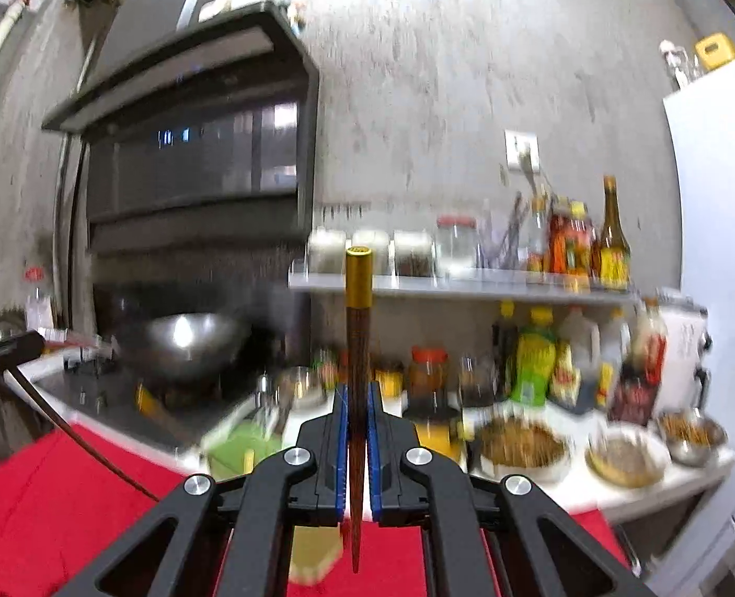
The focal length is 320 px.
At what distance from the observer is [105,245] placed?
84.9 centimetres

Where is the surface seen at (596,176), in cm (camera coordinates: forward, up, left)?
(64.0, 32.4, -59.7)

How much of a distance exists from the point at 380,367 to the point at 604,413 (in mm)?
578

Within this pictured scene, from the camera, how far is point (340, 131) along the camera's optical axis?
0.727 meters

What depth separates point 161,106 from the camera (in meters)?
0.672

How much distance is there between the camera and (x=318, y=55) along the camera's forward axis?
0.699m

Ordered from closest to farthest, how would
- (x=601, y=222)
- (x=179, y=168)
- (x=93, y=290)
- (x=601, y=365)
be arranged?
(x=601, y=365)
(x=601, y=222)
(x=179, y=168)
(x=93, y=290)

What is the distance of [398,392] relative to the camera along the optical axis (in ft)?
2.426

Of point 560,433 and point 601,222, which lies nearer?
point 560,433

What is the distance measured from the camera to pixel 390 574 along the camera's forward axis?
26.1 centimetres

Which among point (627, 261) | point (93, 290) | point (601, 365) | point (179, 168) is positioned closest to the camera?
point (627, 261)

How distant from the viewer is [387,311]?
76.8 centimetres

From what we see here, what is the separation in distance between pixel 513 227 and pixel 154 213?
0.967 meters

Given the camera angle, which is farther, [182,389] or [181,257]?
[181,257]

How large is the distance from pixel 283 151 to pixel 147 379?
0.599 metres

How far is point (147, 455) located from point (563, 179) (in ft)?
3.521

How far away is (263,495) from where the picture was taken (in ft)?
0.188

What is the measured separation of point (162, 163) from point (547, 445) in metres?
1.158

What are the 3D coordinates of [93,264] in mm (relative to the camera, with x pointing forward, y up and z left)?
(908, 147, 1056)

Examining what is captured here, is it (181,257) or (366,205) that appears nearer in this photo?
(366,205)

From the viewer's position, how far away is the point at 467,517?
0.051 metres

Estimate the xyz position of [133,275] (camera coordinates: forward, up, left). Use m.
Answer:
(0.875, 0.088, 0.786)

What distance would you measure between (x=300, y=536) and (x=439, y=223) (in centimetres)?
59.8
